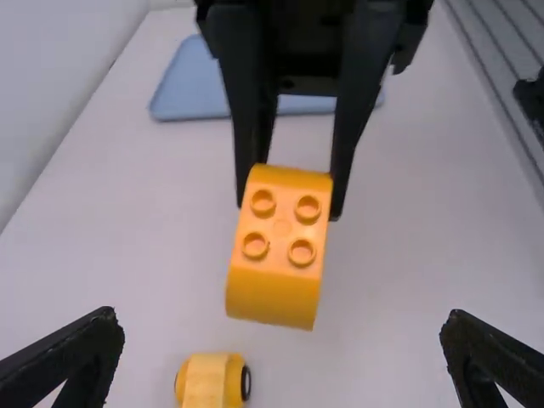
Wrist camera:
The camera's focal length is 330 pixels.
If the image is read out row by row starting from the top, is the orange-yellow studded block located at (278,252) reached after the dark wheel located at (246,374)?
No.
Rotate this image 180 degrees: would the dark wheel located at (246,374) then appear lower than the orange-yellow studded block located at (278,252)?
No.
